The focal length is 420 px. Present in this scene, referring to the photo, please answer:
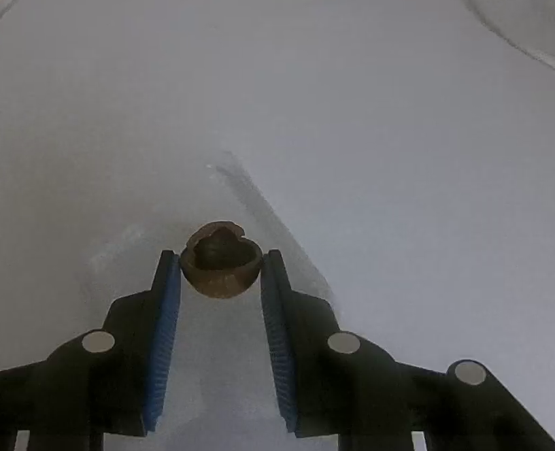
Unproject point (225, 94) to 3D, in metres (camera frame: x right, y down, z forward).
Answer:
(-0.028, -0.072, 0.221)

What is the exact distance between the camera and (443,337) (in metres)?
0.150

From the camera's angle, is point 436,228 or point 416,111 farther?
point 416,111

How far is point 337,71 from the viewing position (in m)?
0.225

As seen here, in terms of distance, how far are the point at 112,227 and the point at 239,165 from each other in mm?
66

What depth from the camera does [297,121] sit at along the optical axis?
0.683 ft

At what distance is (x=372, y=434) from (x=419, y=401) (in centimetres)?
2.0

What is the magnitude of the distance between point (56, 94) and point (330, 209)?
0.188 m

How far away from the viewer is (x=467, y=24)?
0.804ft

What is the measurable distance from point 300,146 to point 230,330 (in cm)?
9.4

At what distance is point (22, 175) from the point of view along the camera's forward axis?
0.200 meters

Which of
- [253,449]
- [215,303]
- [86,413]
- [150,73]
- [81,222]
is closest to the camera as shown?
[86,413]

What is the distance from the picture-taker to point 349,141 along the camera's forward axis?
0.200 metres

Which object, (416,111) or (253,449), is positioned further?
(416,111)

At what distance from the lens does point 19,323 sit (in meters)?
0.157

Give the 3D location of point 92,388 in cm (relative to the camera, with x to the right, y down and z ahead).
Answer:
(-3.3, 3.2, 6.9)

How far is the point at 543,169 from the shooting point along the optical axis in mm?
184

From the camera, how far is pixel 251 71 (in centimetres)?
23.0

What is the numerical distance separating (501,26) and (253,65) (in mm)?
182

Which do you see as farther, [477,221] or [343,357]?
[477,221]

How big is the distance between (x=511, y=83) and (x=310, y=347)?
215 mm

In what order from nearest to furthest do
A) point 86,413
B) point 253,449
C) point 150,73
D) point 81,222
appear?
1. point 86,413
2. point 253,449
3. point 81,222
4. point 150,73

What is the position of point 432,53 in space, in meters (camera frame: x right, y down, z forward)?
(0.099, -0.101, 0.231)
